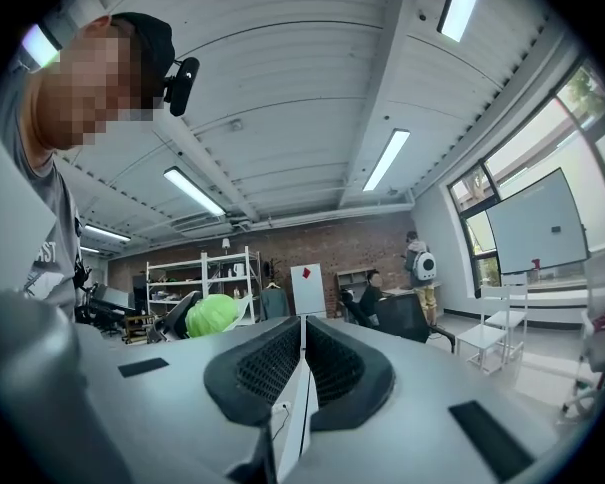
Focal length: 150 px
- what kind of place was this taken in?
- an indoor office or workshop space
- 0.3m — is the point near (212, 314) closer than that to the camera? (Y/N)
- Y
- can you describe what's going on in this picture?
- a person in a dark cap leans in close on the left, with black gripper fingers in the foreground. behind them is a room with white shelves, a brick wall, chairs and a bright green item, and someone wearing a backpack stands near the back. a whiteboard stands in front of the big windows on the right.
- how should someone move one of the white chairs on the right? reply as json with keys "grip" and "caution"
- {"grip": "hold the top of the backrest and the seat edge", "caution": "lift it clear of the other chair so the legs don't catch"}
